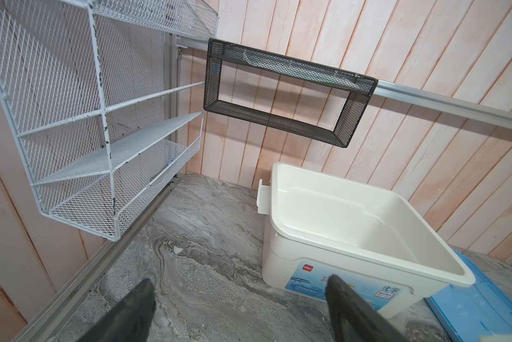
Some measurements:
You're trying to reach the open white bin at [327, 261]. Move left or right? Right.
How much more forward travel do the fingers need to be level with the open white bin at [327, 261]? 6.5 in.
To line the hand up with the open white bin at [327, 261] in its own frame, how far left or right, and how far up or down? 5.9 in to the right, then 6.9 in down.
